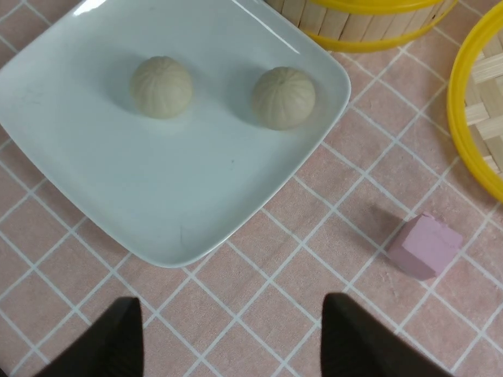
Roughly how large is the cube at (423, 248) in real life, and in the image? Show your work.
True size ~ 4.8 cm
Edges: (407, 273), (442, 222)
Apparent size = sqrt((442 - 407)**2 + (273 - 222)**2) = 62 px
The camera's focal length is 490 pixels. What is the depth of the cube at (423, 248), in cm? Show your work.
Distance = focal length * true size / apparent size = 490 * 4.8 / 62 = 37.9 cm
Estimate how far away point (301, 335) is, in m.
0.38
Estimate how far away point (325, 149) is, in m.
0.42
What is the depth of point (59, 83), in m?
0.43
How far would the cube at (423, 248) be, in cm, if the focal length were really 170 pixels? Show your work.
Distance = focal length * true size / apparent size = 170 * 4.8 / 62 = 13.2 cm
